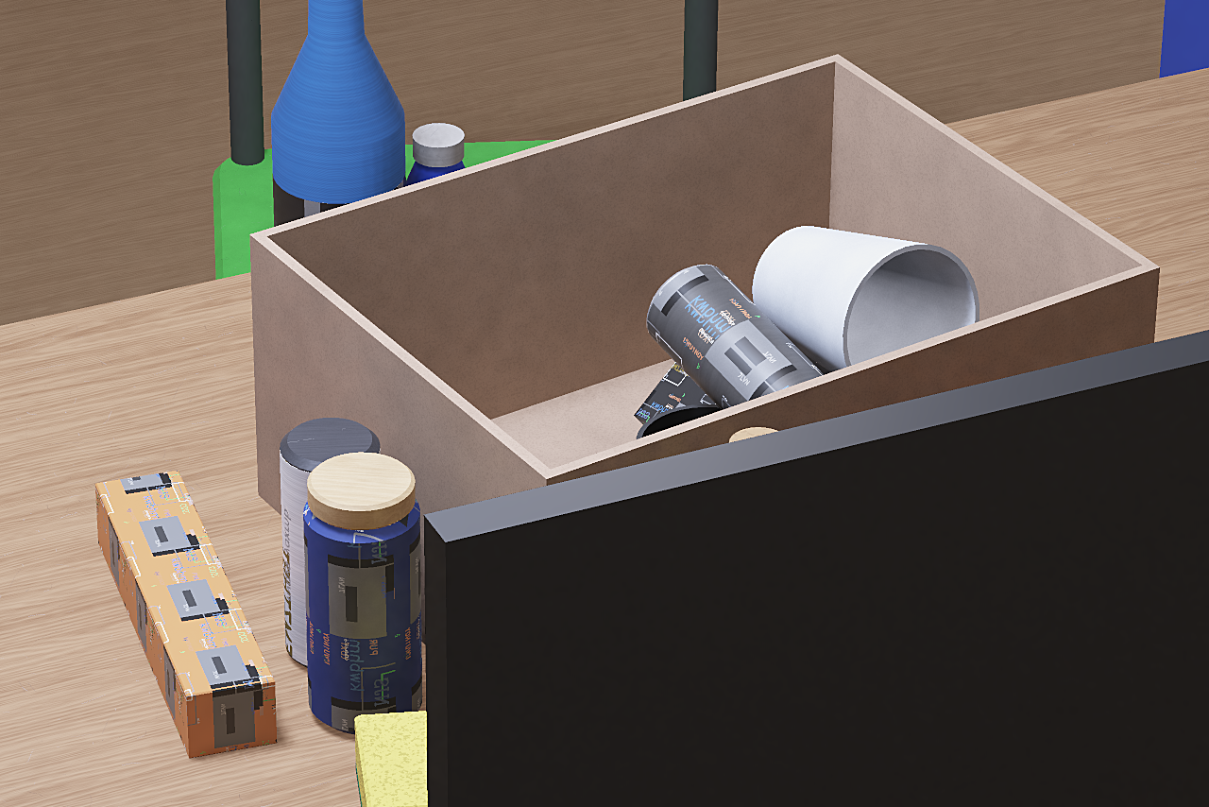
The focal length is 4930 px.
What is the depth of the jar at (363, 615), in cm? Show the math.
True span ~ 13.9 cm
Edge pixels: (360, 452), (365, 713)
Apparent span = sqrt((365 - 360)**2 + (713 - 452)**2) = 261 px
Depth = focal length * true span / apparent span = 4930 * 13.9 / 261 = 262.6 cm
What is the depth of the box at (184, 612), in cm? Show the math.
True span ~ 5.9 cm
Edge pixels: (137, 633), (234, 592)
Apparent span = sqrt((234 - 137)**2 + (633 - 592)**2) = 105 px
Depth = focal length * true span / apparent span = 4930 * 5.9 / 105 = 277.0 cm
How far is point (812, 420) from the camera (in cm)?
259.6
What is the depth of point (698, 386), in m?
2.808
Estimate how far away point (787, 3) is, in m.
5.412
